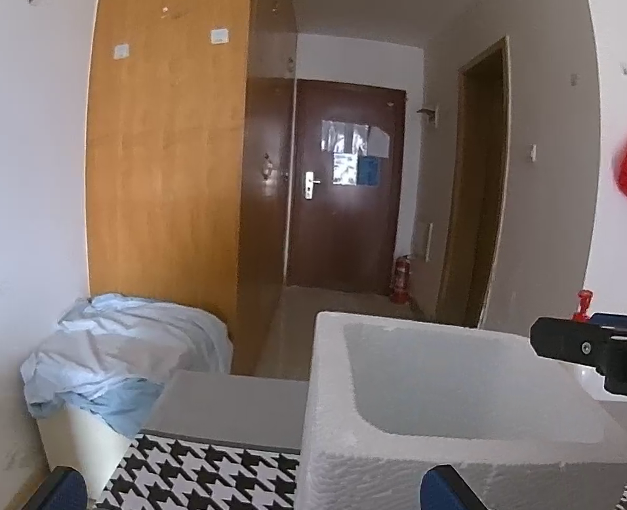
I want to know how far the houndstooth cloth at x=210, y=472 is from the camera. 32.2 centimetres
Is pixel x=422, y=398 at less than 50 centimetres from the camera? yes
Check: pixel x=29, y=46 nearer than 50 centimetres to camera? no
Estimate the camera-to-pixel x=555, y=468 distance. 13.4 centimetres
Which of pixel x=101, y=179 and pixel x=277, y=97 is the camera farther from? pixel x=277, y=97
